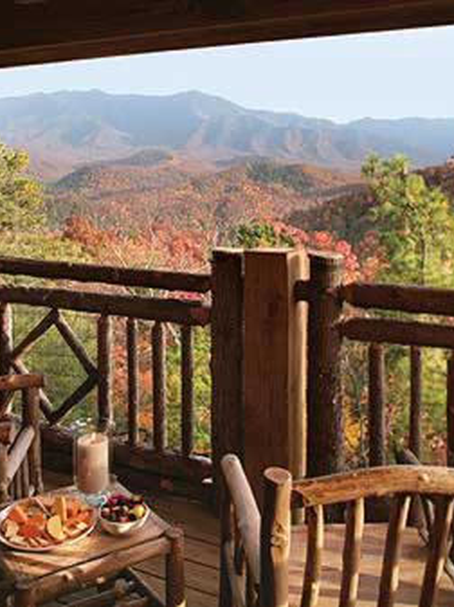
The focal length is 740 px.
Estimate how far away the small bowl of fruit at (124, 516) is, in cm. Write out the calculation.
Opposite edges: (99, 513), (149, 513)
True size ≈ 13.2 cm
Size in the image = 149 - 99 = 50 px
Distance from the camera = focal length × true size / size in the image = 740 × 13.2 / 50 = 195.4 cm
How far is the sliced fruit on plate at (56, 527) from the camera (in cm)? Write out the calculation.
Opposite edges: (51, 516), (59, 542)
True size ≈ 6.9 cm
Size in the image = √((59 - 51)² + (542 - 516)²) = 27 px
Distance from the camera = focal length × true size / size in the image = 740 × 6.9 / 27 = 189.1 cm
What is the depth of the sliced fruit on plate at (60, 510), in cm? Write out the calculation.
Opposite edges: (59, 496), (61, 521)
True size ≈ 6.6 cm
Size in the image = √((61 - 59)² + (521 - 496)²) = 25 px
Distance from the camera = focal length × true size / size in the image = 740 × 6.6 / 25 = 195.4 cm
